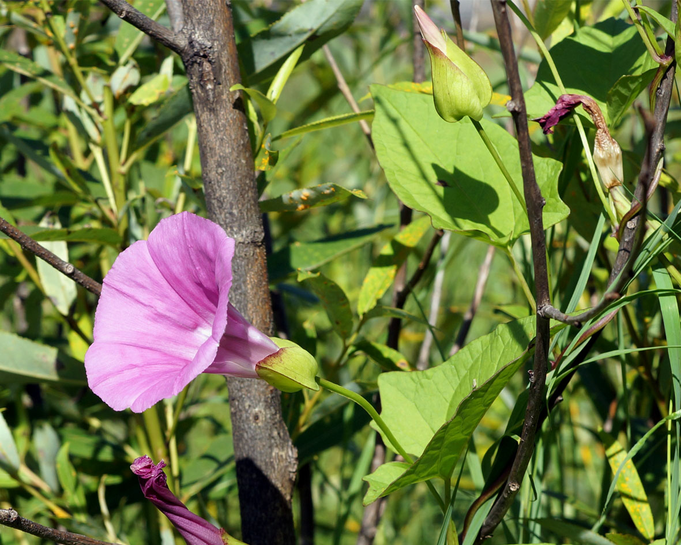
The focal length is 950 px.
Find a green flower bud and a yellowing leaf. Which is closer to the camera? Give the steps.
Green flower bud: pixel (454, 75), depth ≈ 24.9 cm
Yellowing leaf: pixel (630, 487), depth ≈ 33.5 cm
Comparison: 24.9 < 33.5
Answer: green flower bud
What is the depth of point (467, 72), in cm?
25.4
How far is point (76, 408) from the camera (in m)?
0.48
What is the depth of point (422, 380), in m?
0.30
